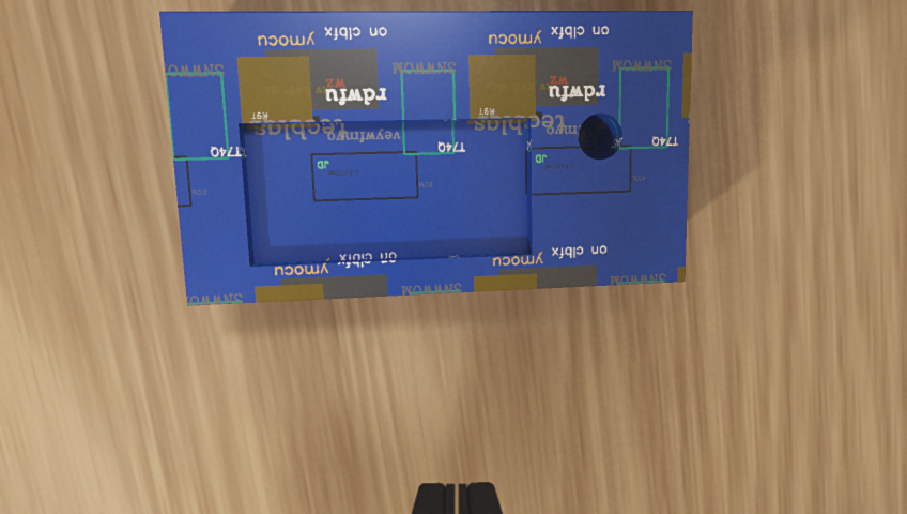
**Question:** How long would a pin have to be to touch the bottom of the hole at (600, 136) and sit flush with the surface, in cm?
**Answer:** roughly 2.2 centimetres

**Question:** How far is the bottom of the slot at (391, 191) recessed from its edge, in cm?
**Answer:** roughly 0.6 centimetres

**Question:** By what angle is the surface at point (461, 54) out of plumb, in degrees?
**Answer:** roughly 90 degrees

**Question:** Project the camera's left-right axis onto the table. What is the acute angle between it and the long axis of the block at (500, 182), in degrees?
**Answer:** roughly 2 degrees

